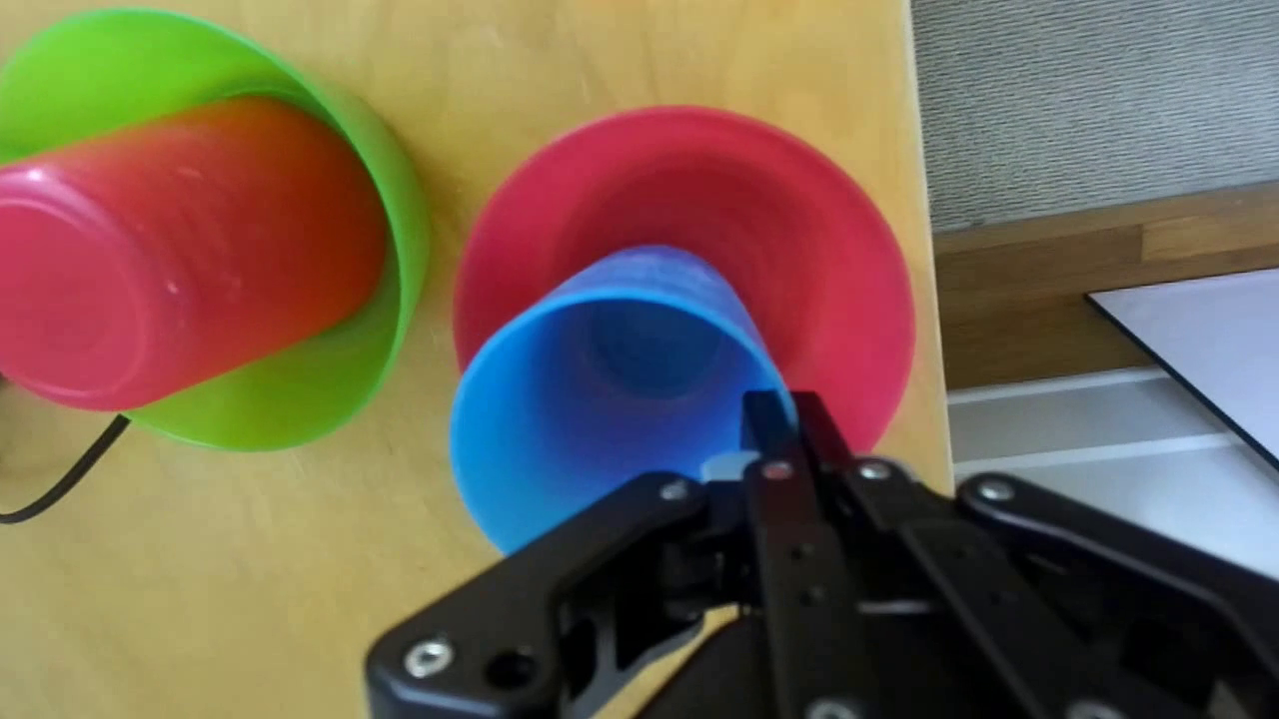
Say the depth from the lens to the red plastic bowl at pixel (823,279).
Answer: 0.208 m
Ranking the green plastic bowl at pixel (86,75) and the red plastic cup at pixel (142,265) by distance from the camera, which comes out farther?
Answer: the green plastic bowl
